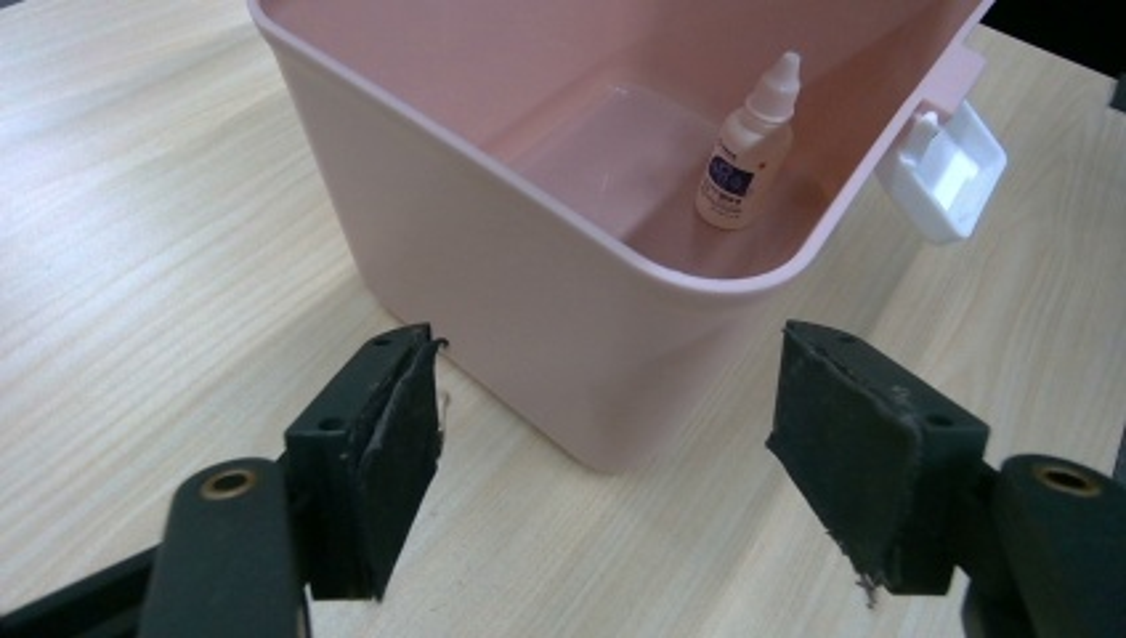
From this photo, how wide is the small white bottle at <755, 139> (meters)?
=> 0.030 metres
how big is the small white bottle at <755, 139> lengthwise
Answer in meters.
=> 0.082 metres
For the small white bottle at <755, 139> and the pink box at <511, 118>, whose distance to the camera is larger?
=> The pink box
